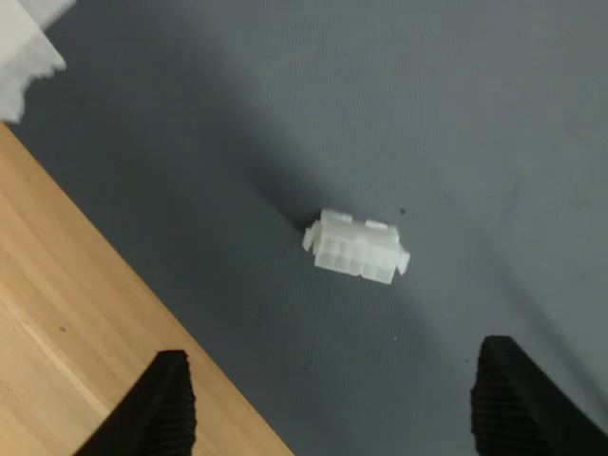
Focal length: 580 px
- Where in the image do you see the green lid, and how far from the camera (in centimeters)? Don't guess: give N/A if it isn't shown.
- N/A
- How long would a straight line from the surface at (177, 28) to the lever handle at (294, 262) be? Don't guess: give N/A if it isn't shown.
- N/A
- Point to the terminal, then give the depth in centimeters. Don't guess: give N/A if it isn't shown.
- (357, 251), 16.3 centimetres
